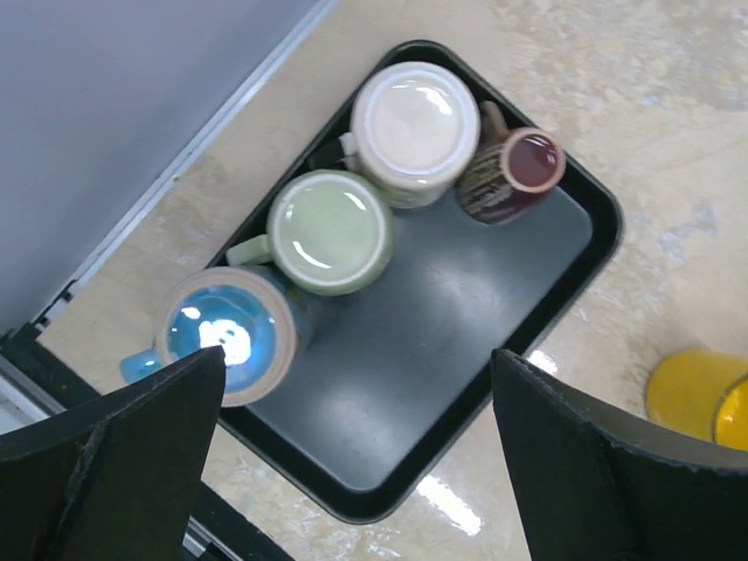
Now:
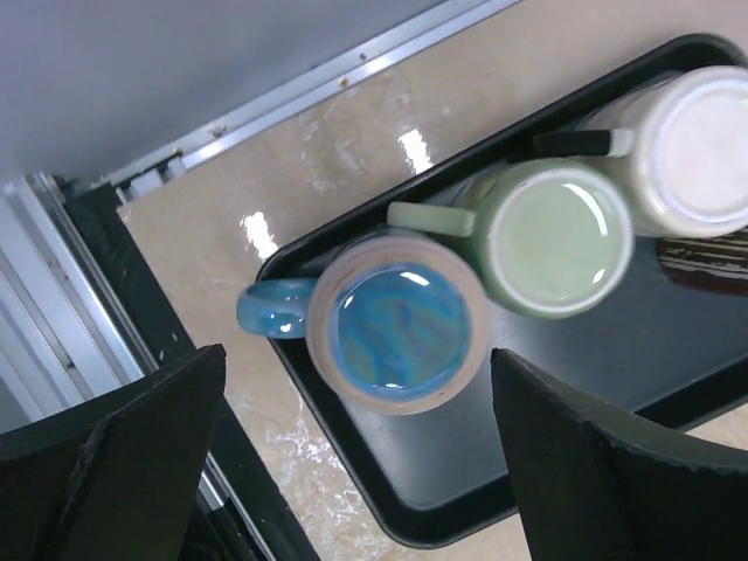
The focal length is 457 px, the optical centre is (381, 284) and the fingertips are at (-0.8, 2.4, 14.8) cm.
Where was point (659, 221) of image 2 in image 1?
[400, 186]
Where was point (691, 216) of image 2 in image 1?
[416, 174]
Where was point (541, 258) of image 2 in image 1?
[324, 247]
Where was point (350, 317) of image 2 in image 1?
[183, 340]
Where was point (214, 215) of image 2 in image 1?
[111, 314]
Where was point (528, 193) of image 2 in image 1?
[290, 206]
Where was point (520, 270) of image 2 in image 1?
[312, 262]
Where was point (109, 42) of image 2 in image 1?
out of view
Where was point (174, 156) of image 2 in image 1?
[71, 282]
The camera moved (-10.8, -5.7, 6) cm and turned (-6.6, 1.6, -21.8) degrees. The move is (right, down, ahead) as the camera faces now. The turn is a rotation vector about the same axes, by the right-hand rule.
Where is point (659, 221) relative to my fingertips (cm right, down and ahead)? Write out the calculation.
Same point in image 1: (400, 186)
Lens distortion: small
With the camera's turn undone = (400, 186) rotated by (6.6, -1.6, 21.8) degrees = (434, 143)
Parallax in x = 434 − 659 = -225 px
Pixels from centre = 434 − 381 = 53 px
Depth = (focal length × move right − pixels from centre × move ahead) / parallax = (457 × (-10.8) − 53 × 6) / (-225) = (-4935.6 − 318) / (-225) = -5253.6 / (-225) = 23.3 cm
Right of the camera ≈ 14.3 cm
Down from the camera ≈ -3.3 cm
From the fingertips = (right, down, depth) − fingertips = (14.3, -3.3, 23.3) − (-0.8, 2.4, 14.8) = (15.1, -5.7, 8.5) cm
Between the fingers? no
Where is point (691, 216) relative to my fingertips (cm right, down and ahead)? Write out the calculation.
Same point in image 1: (416, 174)
Lens distortion: small
With the camera's turn undone = (416, 174) rotated by (6.6, -1.6, 21.8) degrees = (454, 138)
Parallax in x = 454 − 691 = -237 px
Pixels from centre = 454 − 381 = 73 px
Depth = (focal length × move right − pixels from centre × move ahead) / parallax = (457 × (-10.8) − 73 × 6) / (-237) = (-4935.6 − 438) / (-237) = -5373.6 / (-237) = 22.7 cm
Right of the camera ≈ 15.6 cm
Down from the camera ≈ -3.4 cm
From the fingertips = (right, down, depth) − fingertips = (15.6, -3.4, 22.7) − (-0.8, 2.4, 14.8) = (16.4, -5.8, 7.9) cm
Between the fingers? no
